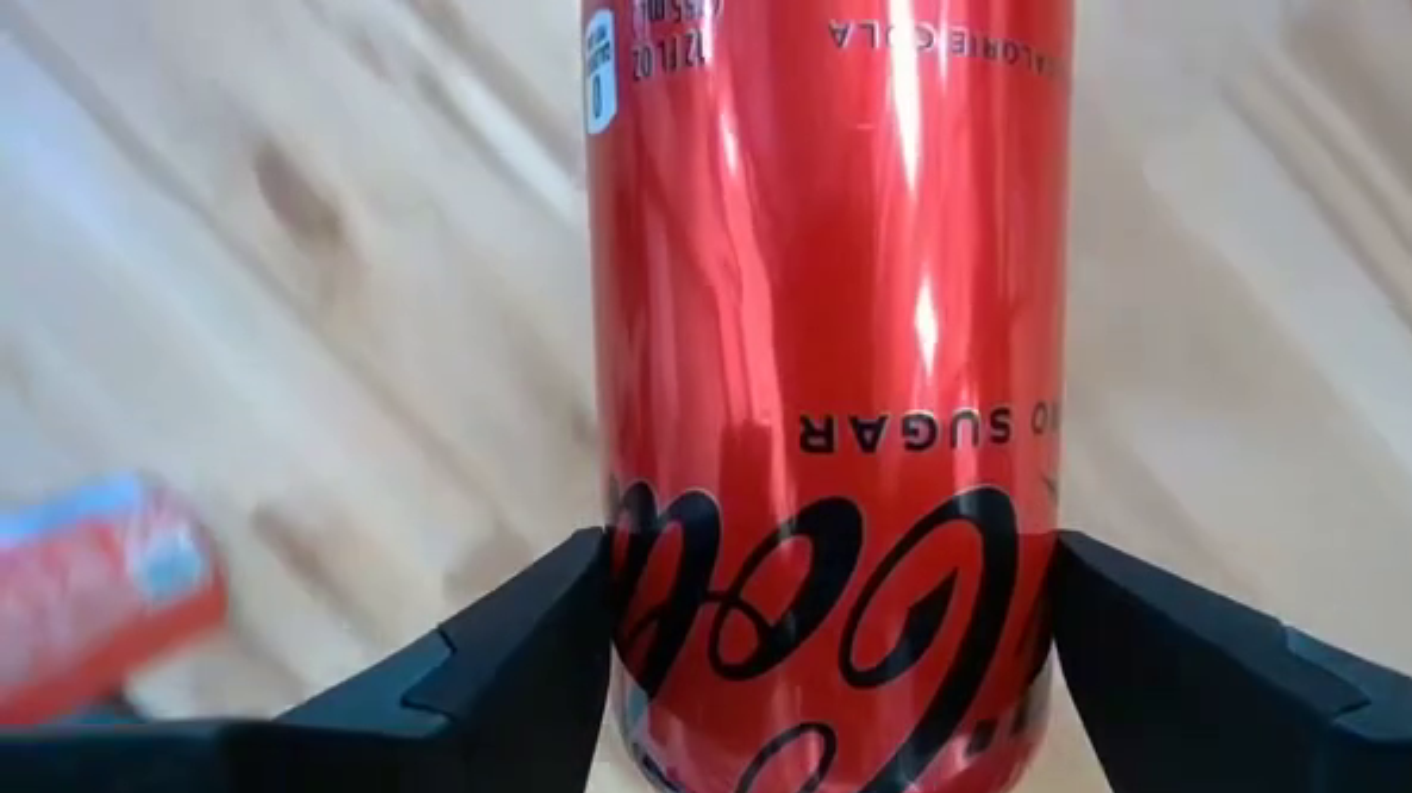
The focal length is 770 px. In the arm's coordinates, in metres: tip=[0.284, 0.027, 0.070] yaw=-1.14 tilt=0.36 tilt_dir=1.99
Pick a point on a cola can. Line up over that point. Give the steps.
Cola can: pixel (827, 134)
Going straight down, the gripper lands at: (849, 563)
Error right in the image ≈ 0.000 m
Error up in the image ≈ 0.057 m
Image right, in the arm's axes = (cos(yaw), sin(yaw)) = (cos(-1.14), sin(-1.14)) = (0.418, -0.909)
Image up, in the arm's axes = (-sin(yaw), cos(yaw)) = (0.909, 0.418)
Move = error right * image right + error up * image up = 0.000 * (0.418, -0.909) + 0.057 * (0.909, 0.418) = (0.052, 0.024) m
New position = tip + move = (0.284, 0.027) + (0.052, 0.024) = (0.336, 0.051) m
Length of the move = sqrt(0.052^2 + 0.024^2) = 0.057 m
Lined up already (within 0.02 m)? 0.057 >= 0.02, so no
